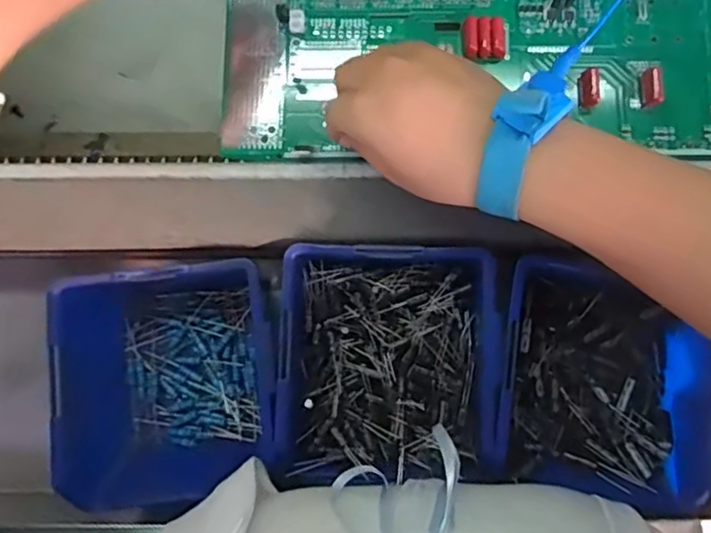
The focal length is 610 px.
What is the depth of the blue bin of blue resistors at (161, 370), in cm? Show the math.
Edges: (159, 269), (159, 507)
Physical size: about 14.2 cm
Size in pixels = 507 - 269 = 238 px
Distance from the camera = focal length * physical size / size in pixels = 610 * 14.2 / 238 = 36.4 cm
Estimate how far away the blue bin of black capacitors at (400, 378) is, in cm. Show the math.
Edges: (391, 245), (391, 477)
Physical size: about 13.6 cm
Size in pixels = 477 - 245 = 232 px
Distance from the camera = focal length * physical size / size in pixels = 610 * 13.6 / 232 = 35.8 cm
